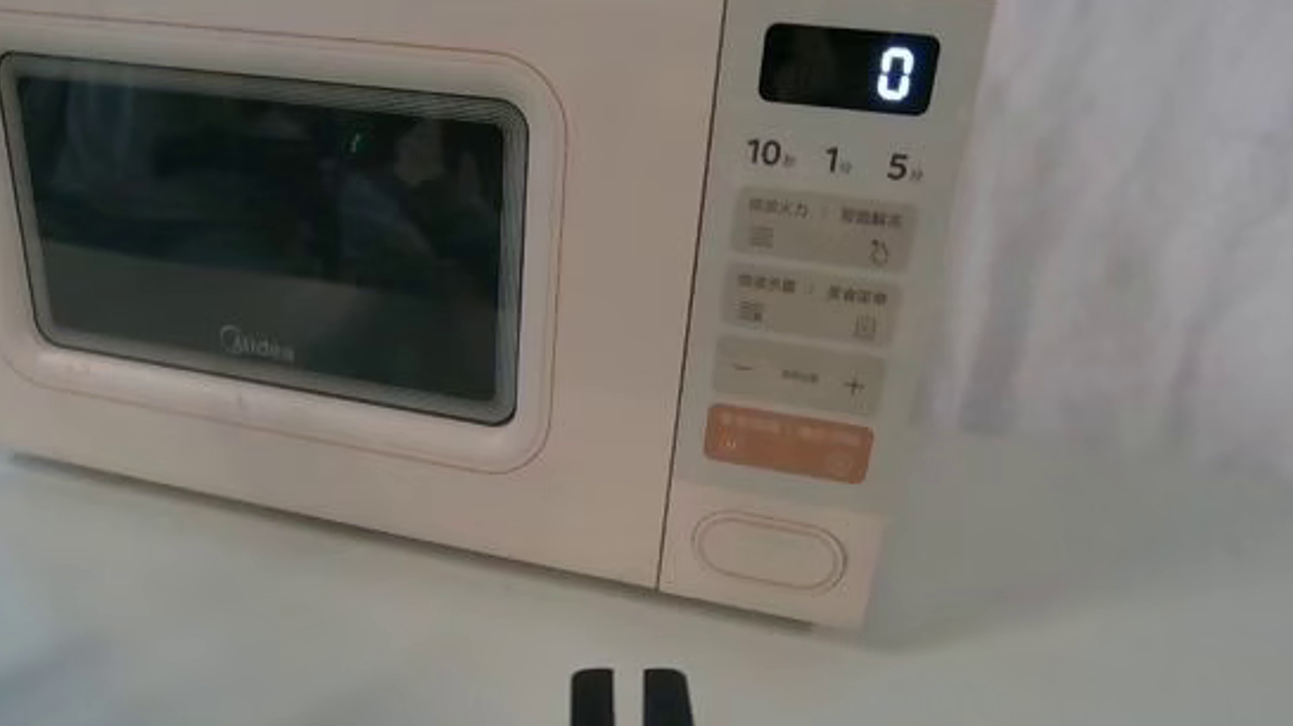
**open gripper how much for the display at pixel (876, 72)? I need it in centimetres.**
2.3 cm

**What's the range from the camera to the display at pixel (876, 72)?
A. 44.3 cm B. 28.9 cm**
B

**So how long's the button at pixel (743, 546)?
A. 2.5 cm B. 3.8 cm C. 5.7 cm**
C

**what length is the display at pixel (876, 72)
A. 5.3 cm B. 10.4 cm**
A

